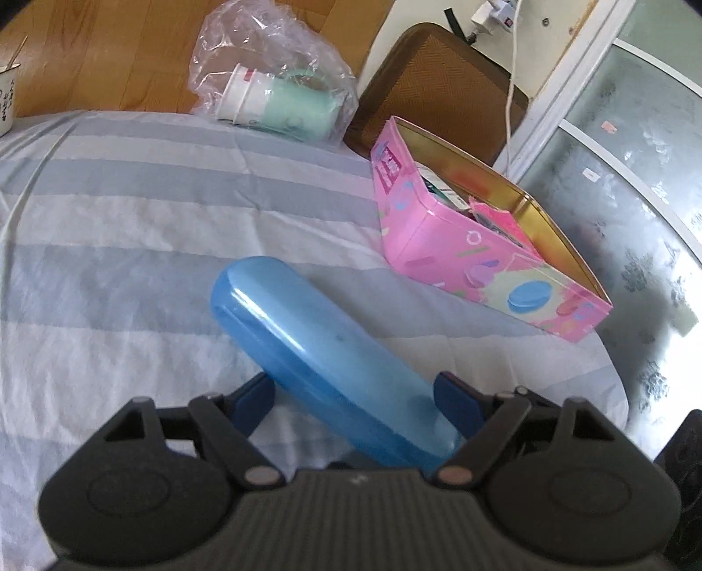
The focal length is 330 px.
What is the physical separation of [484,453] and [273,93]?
419 millimetres

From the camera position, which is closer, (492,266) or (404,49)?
(492,266)

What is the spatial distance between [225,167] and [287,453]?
251 mm

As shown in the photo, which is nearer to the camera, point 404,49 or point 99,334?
point 99,334

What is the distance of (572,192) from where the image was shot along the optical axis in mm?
536

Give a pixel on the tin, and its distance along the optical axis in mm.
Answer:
(438, 247), 250 mm

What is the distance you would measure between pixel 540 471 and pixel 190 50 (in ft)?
1.72

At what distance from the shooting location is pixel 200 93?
1.049 ft

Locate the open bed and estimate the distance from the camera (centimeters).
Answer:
(110, 219), 16.9 centimeters

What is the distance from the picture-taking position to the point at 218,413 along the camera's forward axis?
0.08m

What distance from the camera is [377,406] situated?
131mm

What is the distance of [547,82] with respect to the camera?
499 mm

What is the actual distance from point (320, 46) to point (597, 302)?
0.46 metres

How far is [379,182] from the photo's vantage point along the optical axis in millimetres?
359

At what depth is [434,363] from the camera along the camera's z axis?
0.21 m

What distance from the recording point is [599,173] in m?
0.48

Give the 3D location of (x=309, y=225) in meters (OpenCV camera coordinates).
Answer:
(-0.040, -0.060, 0.257)

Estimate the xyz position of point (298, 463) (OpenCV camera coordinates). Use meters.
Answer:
(-0.027, 0.072, 0.132)
